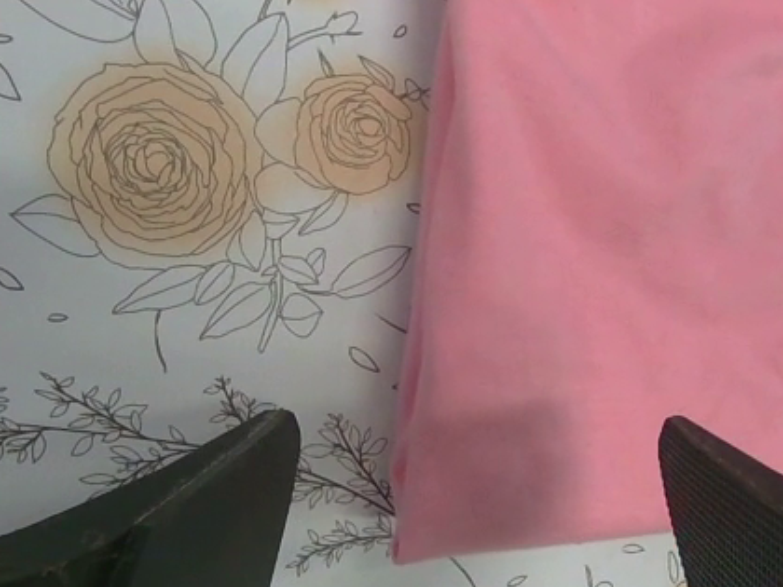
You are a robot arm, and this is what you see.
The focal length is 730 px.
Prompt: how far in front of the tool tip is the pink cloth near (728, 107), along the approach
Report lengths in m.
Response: 0.083 metres

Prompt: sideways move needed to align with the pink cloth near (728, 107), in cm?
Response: Right 6.4 centimetres

